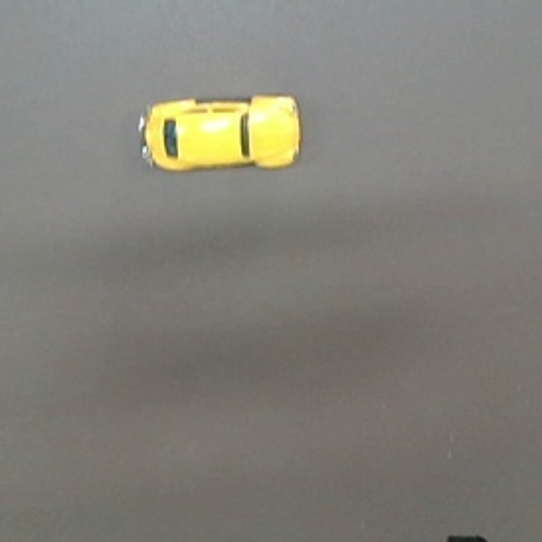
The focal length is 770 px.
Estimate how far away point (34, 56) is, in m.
0.52
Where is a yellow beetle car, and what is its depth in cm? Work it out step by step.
Pixel: (188, 133)
Edge pixels: (141, 136), (299, 130)
Apparent size = sqrt((299 - 141)**2 + (136 - 130)**2) = 158 px
Actual size ~ 10.7 cm
Distance from the camera = focal length * actual size / apparent size = 770 * 10.7 / 158 = 52.1 cm
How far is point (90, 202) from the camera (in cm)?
54.4
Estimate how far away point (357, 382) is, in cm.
58.2
